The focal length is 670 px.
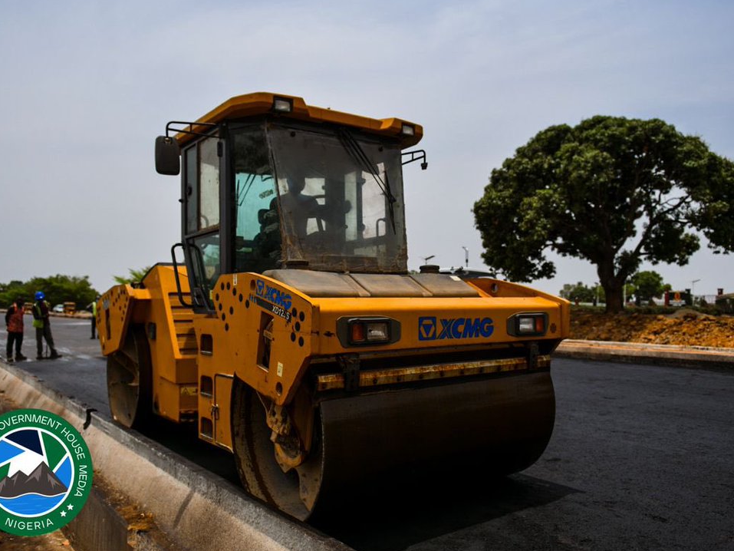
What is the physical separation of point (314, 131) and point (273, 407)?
6.67 feet

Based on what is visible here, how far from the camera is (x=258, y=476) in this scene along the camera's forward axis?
4.15 metres

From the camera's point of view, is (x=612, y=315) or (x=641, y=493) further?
(x=612, y=315)

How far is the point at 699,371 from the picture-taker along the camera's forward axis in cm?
1187

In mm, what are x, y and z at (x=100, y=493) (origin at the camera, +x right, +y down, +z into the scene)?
(-1727, 1406, 4320)

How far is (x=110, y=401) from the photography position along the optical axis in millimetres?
7090

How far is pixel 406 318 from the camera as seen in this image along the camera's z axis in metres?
3.77

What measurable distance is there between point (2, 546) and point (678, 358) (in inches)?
454

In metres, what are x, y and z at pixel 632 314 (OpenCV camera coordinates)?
(8.93, 1.30, 22.37)

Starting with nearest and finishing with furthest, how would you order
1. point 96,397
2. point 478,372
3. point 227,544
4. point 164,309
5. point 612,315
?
1. point 227,544
2. point 478,372
3. point 164,309
4. point 96,397
5. point 612,315

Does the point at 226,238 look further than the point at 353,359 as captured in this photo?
Yes

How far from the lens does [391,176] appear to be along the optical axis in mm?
5205

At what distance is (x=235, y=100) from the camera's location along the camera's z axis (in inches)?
181

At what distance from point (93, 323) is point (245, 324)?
61.4 ft

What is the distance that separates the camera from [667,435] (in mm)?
6740

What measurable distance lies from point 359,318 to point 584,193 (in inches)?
760

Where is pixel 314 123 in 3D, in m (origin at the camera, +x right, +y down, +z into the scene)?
(-0.38, -1.09, 4.80)

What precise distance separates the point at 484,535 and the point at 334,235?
219 cm

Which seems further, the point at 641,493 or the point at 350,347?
the point at 641,493

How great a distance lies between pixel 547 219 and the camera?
22.3 meters

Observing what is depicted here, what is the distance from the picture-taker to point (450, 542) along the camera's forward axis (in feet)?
12.8

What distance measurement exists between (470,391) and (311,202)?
1671 millimetres

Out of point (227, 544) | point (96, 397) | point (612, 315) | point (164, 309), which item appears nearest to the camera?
point (227, 544)
